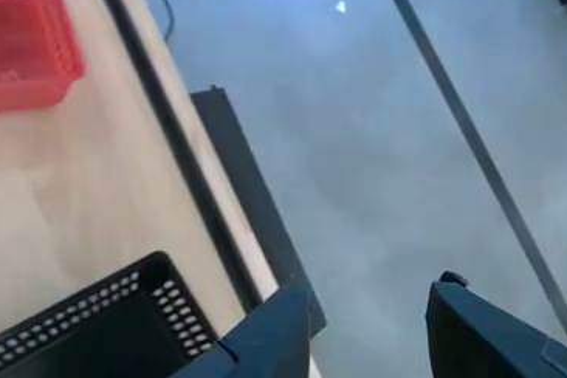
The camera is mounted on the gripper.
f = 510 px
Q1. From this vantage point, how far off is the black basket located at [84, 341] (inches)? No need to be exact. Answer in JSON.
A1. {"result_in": 14}

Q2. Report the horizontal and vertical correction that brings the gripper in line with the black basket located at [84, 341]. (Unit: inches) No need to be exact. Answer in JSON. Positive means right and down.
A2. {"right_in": -7, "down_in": 6}

